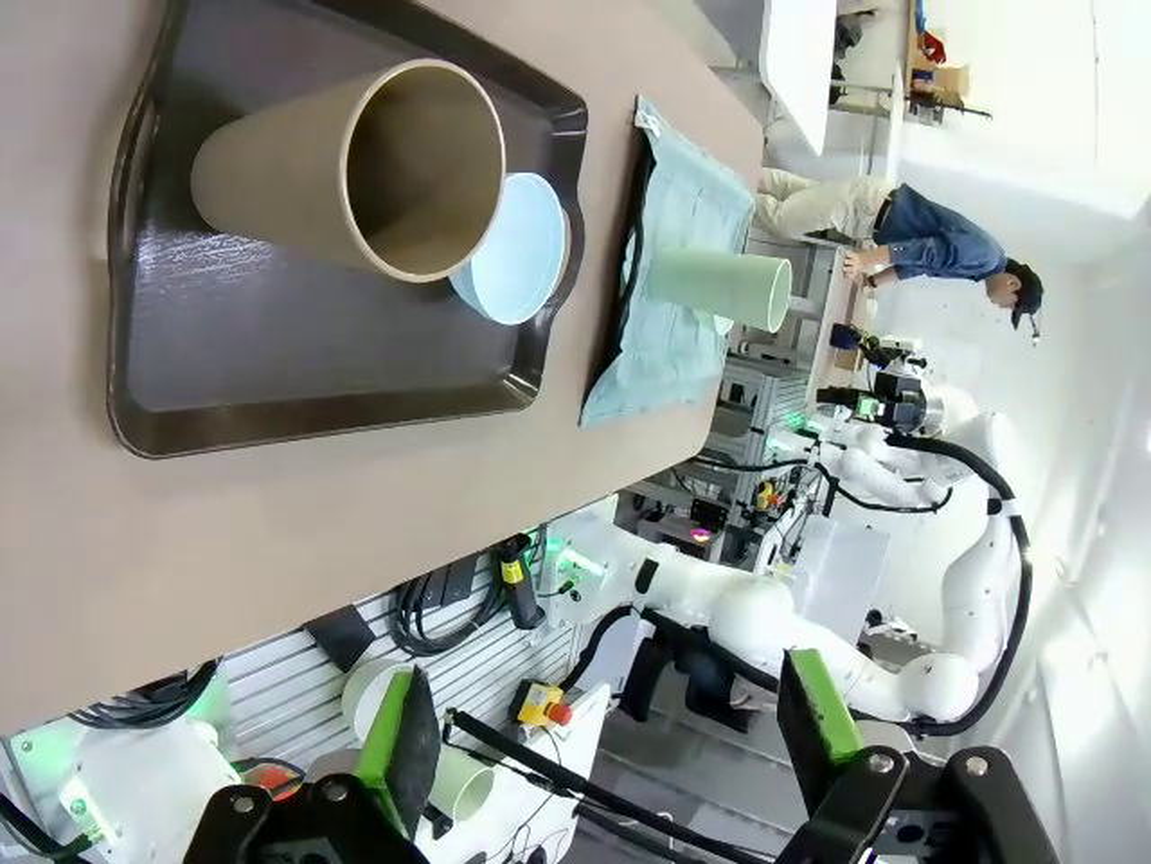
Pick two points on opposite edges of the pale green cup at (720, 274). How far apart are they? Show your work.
True size ≈ 7.1 cm
Opposite edges: (714, 313), (724, 253)
Size in pixels = √((724 - 714)² + (313 - 253)²) = 61 px
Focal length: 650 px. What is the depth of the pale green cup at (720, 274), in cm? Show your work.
Distance from the camera = focal length × true size / size in pixels = 650 × 7.1 / 61 = 75.7 cm
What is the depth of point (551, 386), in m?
0.670
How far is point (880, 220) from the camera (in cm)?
234.3
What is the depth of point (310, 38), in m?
0.313
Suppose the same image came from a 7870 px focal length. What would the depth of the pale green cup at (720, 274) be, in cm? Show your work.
Distance from the camera = focal length × true size / size in pixels = 7870 × 7.1 / 61 = 916.0 cm
